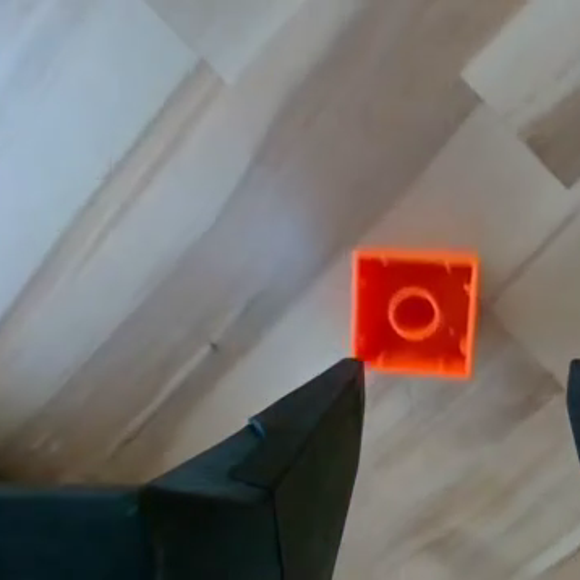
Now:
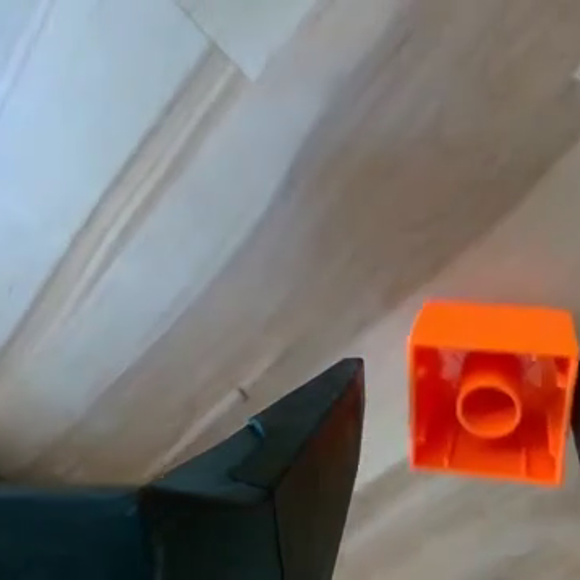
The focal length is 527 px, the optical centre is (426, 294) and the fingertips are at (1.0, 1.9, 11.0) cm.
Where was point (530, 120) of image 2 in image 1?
[431, 108]
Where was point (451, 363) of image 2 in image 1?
[385, 275]
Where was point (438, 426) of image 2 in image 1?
[375, 330]
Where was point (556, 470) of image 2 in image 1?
[466, 364]
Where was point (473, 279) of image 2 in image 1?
[395, 230]
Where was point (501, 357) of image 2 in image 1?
[423, 268]
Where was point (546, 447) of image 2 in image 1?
[458, 346]
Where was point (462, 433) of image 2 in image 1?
[394, 336]
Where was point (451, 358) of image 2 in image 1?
[385, 270]
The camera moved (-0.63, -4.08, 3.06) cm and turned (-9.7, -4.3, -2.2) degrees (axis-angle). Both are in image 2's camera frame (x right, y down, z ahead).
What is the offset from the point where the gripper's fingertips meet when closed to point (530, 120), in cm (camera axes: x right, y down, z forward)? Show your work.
Same point in image 1: (431, 108)
Lens distortion: small
Corrected for the turn = (431, 108) rotated by (9.7, 4.3, 2.2) degrees = (482, 0)
Disparity in y = 0 - 120 = -120 px
Pixels from centre = 0 - 294 = -294 px
Depth = (focal length * move down - pixels from centre * move ahead) / disparity = (527 * (-4.08) - (-294) * 3.06) / (-120) = (-2150.16 - (-899.64)) / (-120) = -1250.52 / (-120) = 10.4 cm
Right of the camera = (x - centre x) * depth / focal length = (530 - 426) * 10.4 / 527 = 2.1 cm
Down from the camera = (y - centre y) * depth / focal length = (120 - 294) * 10.4 / 527 = -3.4 cm
Offset = (right, down, depth) - fingertips = (2.1, -3.4, 10.4) - (1.0, 1.9, 11.0) = (1.1, -5.3, -0.6) cm
Between the fingers? no
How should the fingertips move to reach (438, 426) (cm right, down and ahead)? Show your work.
Same point in image 1: (375, 330)
Lens distortion: small
Corrected for the turn = (375, 330) rotated by (9.7, 4.3, 2.2) degrees = (415, 239)
Disparity in y = 239 - 426 = -187 px
Pixels from centre = 239 - 294 = -55 px
Depth = (focal length * move down - pixels from centre * move ahead) / disparity = (527 * (-4.08) - (-55) * 3.06) / (-187) = (-2150.16 - (-168.3)) / (-187) = -1981.86 / (-187) = 10.6 cm
Right of the camera = (x - centre x) * depth / focal length = (438 - 426) * 10.6 / 527 = 0.2 cm
Down from the camera = (y - centre y) * depth / focal length = (426 - 294) * 10.6 / 527 = 2.7 cm
Offset = (right, down, depth) - fingertips = (0.2, 2.7, 10.6) - (1.0, 1.9, 11.0) = (-0.8, 0.8, -0.4) cm
Between the fingers? yes
